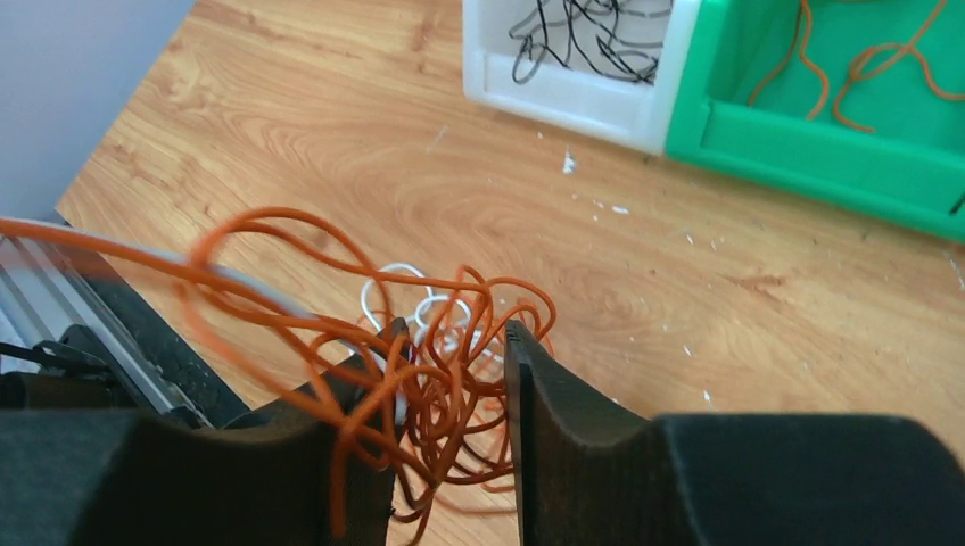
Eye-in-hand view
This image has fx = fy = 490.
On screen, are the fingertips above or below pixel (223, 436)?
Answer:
Above.
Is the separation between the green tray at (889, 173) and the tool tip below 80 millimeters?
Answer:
No.
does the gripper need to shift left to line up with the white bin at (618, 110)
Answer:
No.
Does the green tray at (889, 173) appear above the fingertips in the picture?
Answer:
Yes.
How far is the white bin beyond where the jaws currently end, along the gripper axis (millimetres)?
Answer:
126 millimeters.
